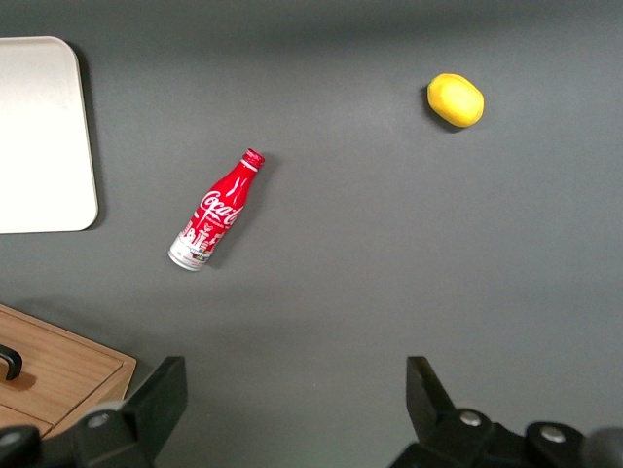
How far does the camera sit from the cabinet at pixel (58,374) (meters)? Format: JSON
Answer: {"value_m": 0.505}
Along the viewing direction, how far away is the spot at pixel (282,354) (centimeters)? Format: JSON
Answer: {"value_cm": 59.5}
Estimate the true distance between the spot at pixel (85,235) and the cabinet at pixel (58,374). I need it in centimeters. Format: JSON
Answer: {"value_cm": 19.9}
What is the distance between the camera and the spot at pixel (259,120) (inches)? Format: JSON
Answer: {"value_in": 20.9}
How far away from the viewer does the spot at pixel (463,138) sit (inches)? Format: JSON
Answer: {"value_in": 21.0}
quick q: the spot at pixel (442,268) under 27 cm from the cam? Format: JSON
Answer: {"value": false}
